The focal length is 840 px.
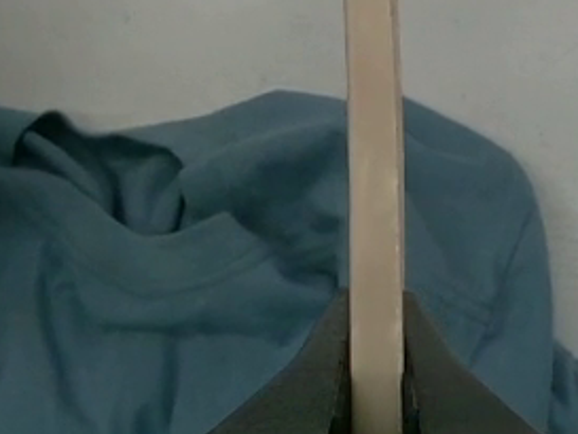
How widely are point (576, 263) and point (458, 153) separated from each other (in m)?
0.08

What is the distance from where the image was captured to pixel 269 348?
0.38m

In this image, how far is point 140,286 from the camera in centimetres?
38.7

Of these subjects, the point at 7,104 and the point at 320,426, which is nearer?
the point at 320,426

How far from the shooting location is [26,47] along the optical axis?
20.94 inches

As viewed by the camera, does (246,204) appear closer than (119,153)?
Yes

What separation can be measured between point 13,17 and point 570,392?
40.3cm

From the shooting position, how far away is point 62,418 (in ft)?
1.30

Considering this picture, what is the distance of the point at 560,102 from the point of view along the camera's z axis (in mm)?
409

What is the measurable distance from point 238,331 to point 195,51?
0.611ft

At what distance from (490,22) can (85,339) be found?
0.26m

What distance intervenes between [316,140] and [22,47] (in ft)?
0.80

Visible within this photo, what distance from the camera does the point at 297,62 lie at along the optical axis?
1.525 feet

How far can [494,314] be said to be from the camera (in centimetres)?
35.1

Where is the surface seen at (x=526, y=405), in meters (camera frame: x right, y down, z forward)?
(0.098, 0.078, 0.338)

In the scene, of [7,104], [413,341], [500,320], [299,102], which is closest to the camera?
[413,341]

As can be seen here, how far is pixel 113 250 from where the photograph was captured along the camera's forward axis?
0.40m

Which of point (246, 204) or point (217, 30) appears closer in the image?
point (246, 204)

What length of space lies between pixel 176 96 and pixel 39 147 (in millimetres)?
82

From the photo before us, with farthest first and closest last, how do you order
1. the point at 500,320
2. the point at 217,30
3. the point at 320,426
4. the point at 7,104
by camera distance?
the point at 7,104
the point at 217,30
the point at 500,320
the point at 320,426

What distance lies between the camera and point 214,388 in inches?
15.07

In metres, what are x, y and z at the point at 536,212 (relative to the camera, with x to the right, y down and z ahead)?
(0.114, -0.002, 0.375)

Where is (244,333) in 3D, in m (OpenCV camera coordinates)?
(-0.019, 0.052, 0.379)
